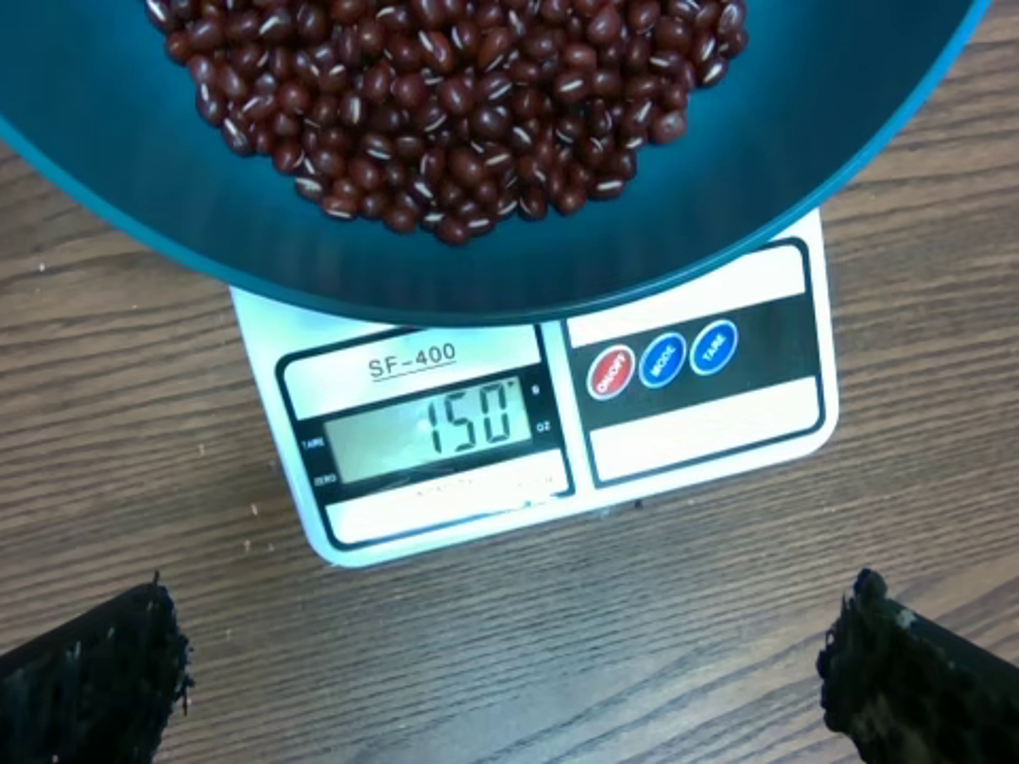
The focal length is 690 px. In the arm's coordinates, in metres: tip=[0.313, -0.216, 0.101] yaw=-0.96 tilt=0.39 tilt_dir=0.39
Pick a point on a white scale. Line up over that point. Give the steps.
White scale: pixel (463, 433)
Going straight down, the gripper lands at: (487, 480)
Error right in the image ≈ -0.007 m
Error up in the image ≈ 0.013 m
Image right, in the arm's axes = (cos(yaw), sin(yaw)) = (cos(-0.96), sin(-0.96)) = (0.574, -0.819)
Image up, in the arm's axes = (-sin(yaw), cos(yaw)) = (0.819, 0.574)
Move = error right × image right + error up × image up = -0.007 × (0.574, -0.819) + 0.013 × (0.819, 0.574) = (0.007, 0.013) m
Target = tip + move = (0.313, -0.216) + (0.007, 0.013) = (0.320, -0.203) m
Length of the move = √(0.007² + 0.013²) = 0.015 m
Lined up before moving (within 0.02 m)? 0.015 < 0.02, so yes
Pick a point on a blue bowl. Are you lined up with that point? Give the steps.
Blue bowl: pixel (54, 64)
Going straight down, the gripper lands at: (487, 480)
Error right in the image ≈ -0.072 m
Error up in the image ≈ 0.082 m
Image right, in the arm's axes = (cos(yaw), sin(yaw)) = (cos(-0.96), sin(-0.96)) = (0.574, -0.819)
Image up, in the arm's axes = (-sin(yaw), cos(yaw)) = (0.819, 0.574)
Move = error right × image right + error up × image up = -0.072 × (0.574, -0.819) + 0.082 × (0.819, 0.574) = (0.026, 0.106) m
Target = tip + move = (0.313, -0.216) + (0.026, 0.106) = (0.339, -0.110) m
Length of the move = √(0.026² + 0.106²) = 0.109 m
Lined up (within 0.02 m)? 0.109 ≥ 0.02, so no
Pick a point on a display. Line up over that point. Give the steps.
Display: pixel (402, 436)
Going straight down, the gripper lands at: (487, 480)
Error right in the image ≈ -0.022 m
Error up in the image ≈ 0.013 m
Image right, in the arm's axes = (cos(yaw), sin(yaw)) = (cos(-0.96), sin(-0.96)) = (0.574, -0.819)
Image up, in the arm's axes = (-sin(yaw), cos(yaw)) = (0.819, 0.574)
Move = error right × image right + error up × image up = -0.022 × (0.574, -0.819) + 0.013 × (0.819, 0.574) = (-0.002, 0.025) m
Target = tip + move = (0.313, -0.216) + (-0.002, 0.025) = (0.311, -0.191) m
Length of the move = √((-0.002)² + 0.025²) = 0.025 m
Lined up before moving (within 0.02 m)? 0.025 ≥ 0.02, so no
